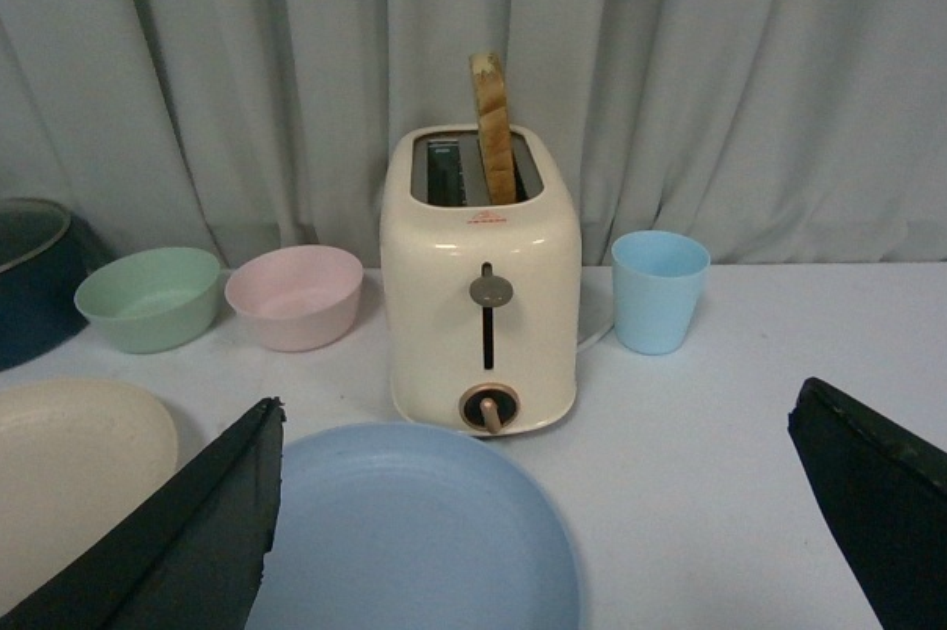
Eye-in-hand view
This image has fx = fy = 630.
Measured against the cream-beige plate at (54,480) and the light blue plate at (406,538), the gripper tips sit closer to the light blue plate.
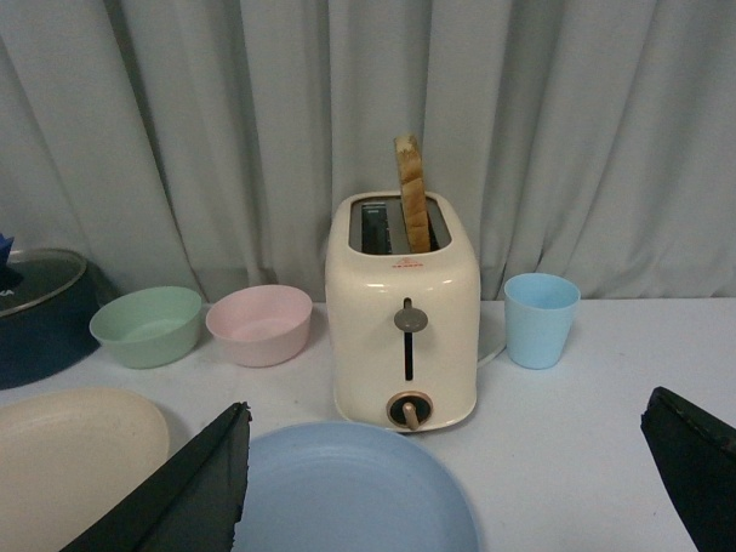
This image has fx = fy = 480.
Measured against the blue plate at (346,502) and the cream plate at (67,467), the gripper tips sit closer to the blue plate.
